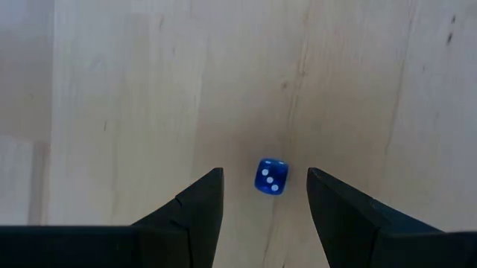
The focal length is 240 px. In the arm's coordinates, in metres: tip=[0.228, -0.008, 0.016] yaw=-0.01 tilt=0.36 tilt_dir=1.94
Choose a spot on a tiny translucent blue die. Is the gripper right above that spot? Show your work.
Tiny translucent blue die: at (271, 176)
Spot straight below the gripper: (264, 174)
Gap right in the image ≈ 0.004 m
Gap up in the image ≈ -0.001 m
Image right, in the arm's axes = (cos(yaw), sin(yaw)) = (cos(-0.01), sin(-0.01)) = (1.000, -0.010)
Image up, in the arm's axes = (-sin(yaw), cos(yaw)) = (0.010, 1.000)
Move = gap right × image right + gap up × image up = 0.004 × (1.000, -0.010) + (-0.001) × (0.010, 1.000) = (0.004, -0.001) m
New position = tip + move = (0.228, -0.008) + (0.004, -0.001) = (0.232, -0.009) m
Length of the move = √(0.004² + (-0.001)²) = 0.004 m
Lined up (within 0.02 m)? 0.004 < 0.02, so yes
